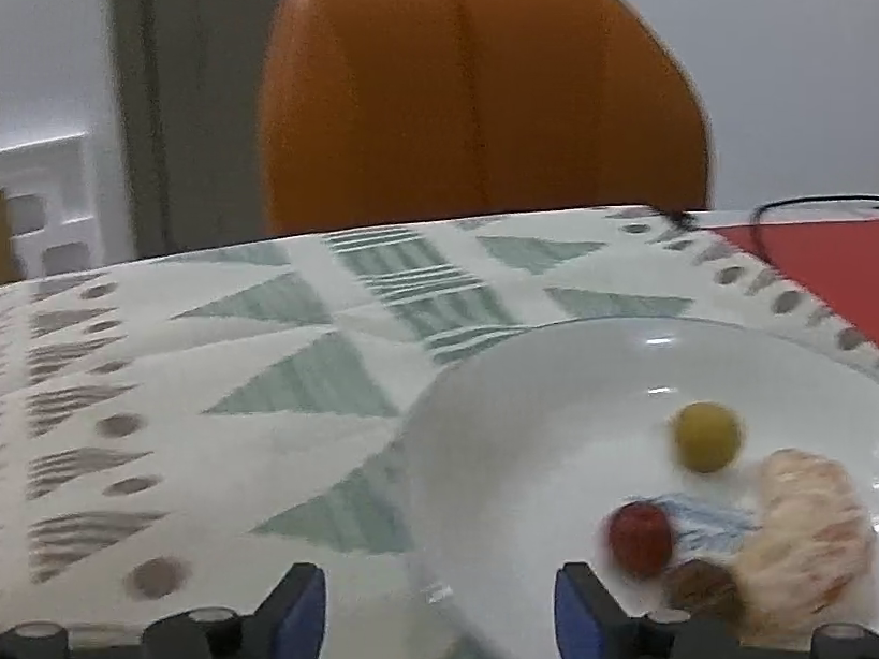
If a laser pointer's dot moved from the small brown fruit seen at <704, 588> to the orange chair seen at <484, 105> on a screen displaying this picture, would it travel left or right? -> left
If the orange chair seen at <484, 105> and the red round fruit seen at <640, 537> were packed into a tray keeping their left-to-right order from the photo, which end would the orange chair seen at <484, 105> go in, right or left? -> left
To drag the red round fruit seen at <640, 537> away from the centre of the photo, which way should it be pulled, right or left? -> right
Imagine wiping the image blank with a sideways stroke beginning at the left border. Does the pale netted fruit seen at <811, 540> vanish ahead of the centre point? -> no
